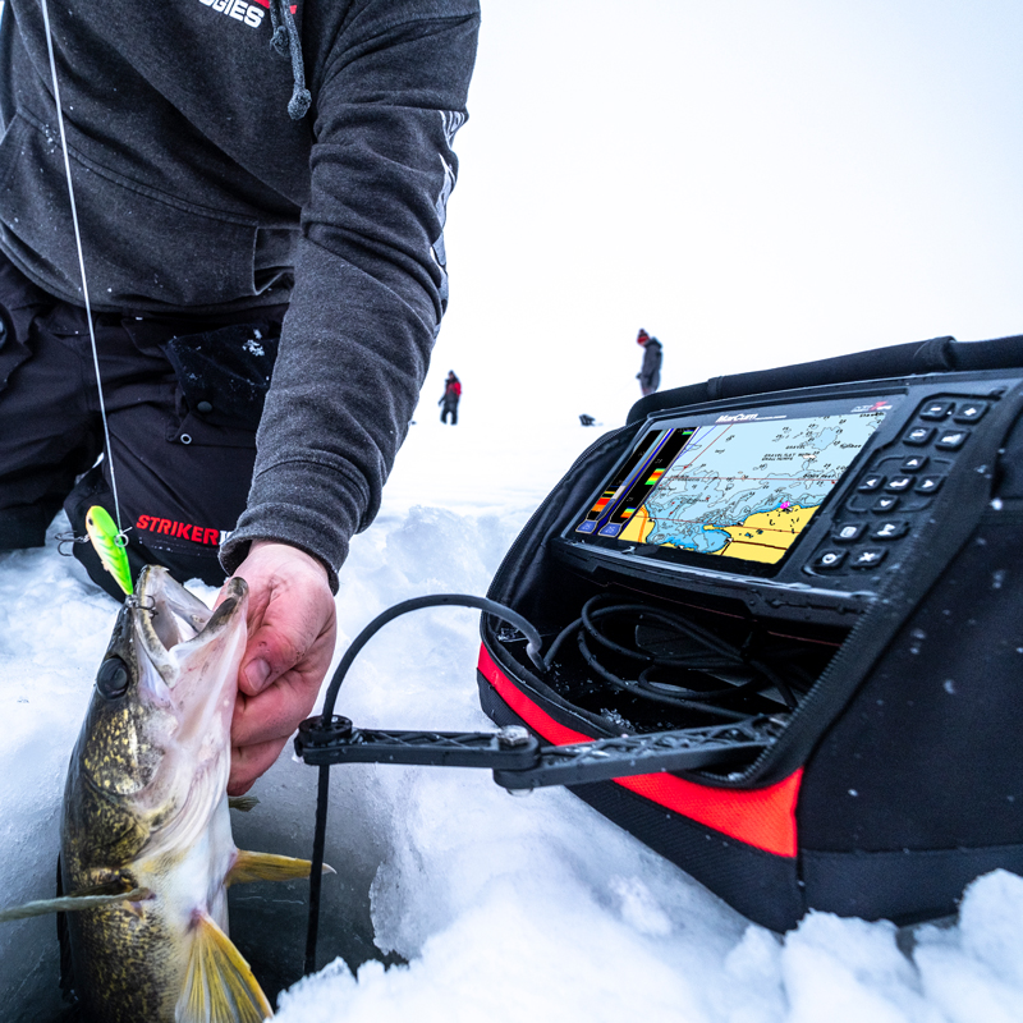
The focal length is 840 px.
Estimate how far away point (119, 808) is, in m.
0.32
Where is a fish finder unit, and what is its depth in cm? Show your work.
Position in the image: (781, 492)
Edges: (555, 554), (996, 427)
Apparent size = sqrt((996 - 555)^2 + (554 - 427)^2) = 459 px
Real size: about 18.6 cm
Distance from the camera = focal length * real size / apparent size = 840 * 18.6 / 459 = 34.0 cm
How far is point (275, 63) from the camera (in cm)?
52.4
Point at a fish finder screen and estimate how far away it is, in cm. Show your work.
Position in the image: (730, 482)
Edges: (574, 531), (891, 406)
Apparent size = sqrt((891 - 574)^2 + (531 - 406)^2) = 341 px
Real size: about 14.9 cm
Distance from the camera = focal length * real size / apparent size = 840 * 14.9 / 341 = 36.7 cm
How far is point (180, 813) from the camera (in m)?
0.33
